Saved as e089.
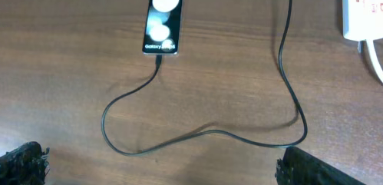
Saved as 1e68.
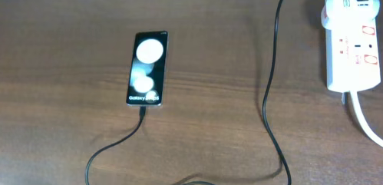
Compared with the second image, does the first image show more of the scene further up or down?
down

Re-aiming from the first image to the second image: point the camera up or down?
up

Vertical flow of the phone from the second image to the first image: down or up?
up

